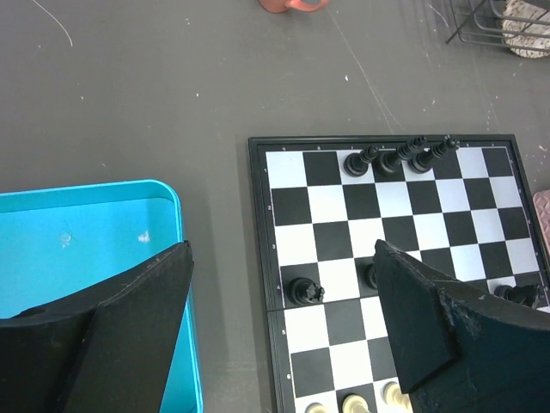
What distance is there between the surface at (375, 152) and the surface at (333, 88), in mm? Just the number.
119
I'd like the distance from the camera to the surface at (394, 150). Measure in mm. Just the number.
349
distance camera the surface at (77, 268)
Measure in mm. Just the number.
275
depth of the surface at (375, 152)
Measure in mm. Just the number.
296
